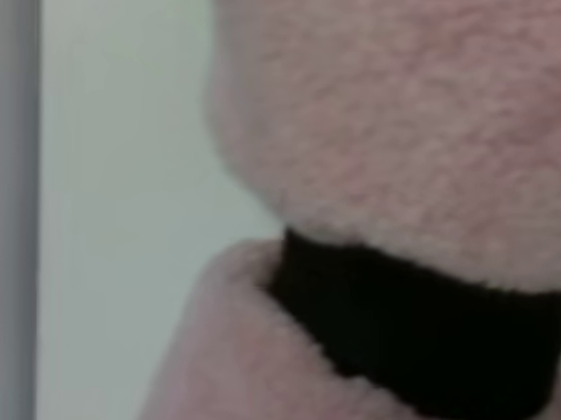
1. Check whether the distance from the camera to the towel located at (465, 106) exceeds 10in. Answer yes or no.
no
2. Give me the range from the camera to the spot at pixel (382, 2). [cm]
10.8cm
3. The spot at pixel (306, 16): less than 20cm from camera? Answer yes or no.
yes
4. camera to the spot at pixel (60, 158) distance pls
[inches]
10.7in
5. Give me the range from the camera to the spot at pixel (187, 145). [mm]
240mm
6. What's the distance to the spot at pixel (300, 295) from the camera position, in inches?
5.6in
